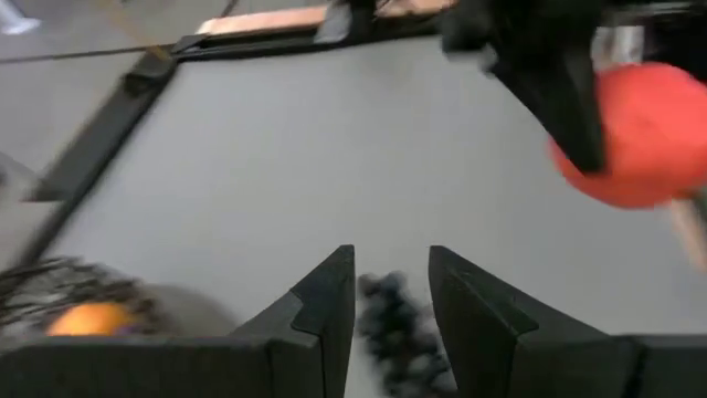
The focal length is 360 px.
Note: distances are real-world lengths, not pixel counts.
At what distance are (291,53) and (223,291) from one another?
449mm

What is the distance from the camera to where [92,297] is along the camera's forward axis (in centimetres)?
29.5

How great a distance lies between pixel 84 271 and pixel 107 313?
0.043 meters

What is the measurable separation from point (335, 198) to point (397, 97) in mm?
191

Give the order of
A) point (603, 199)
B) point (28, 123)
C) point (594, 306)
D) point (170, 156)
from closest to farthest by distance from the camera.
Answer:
point (603, 199) → point (594, 306) → point (170, 156) → point (28, 123)

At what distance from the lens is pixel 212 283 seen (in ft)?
1.243

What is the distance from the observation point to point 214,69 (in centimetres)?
65.4

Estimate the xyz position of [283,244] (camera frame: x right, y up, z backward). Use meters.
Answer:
(-0.080, -0.046, -0.395)

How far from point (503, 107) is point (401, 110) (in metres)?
0.133

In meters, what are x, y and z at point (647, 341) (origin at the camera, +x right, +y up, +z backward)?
(0.029, -0.014, -0.035)

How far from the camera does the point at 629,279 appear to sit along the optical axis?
30.8 centimetres

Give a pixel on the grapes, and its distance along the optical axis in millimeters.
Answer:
[392, 332], 276 millimeters

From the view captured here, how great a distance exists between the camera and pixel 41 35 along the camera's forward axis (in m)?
3.193

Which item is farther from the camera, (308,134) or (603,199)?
(308,134)

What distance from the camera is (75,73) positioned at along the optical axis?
265.5 centimetres

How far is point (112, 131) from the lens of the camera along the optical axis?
56.6 cm

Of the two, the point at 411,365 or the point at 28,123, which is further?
the point at 28,123

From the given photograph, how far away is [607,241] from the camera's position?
0.333m
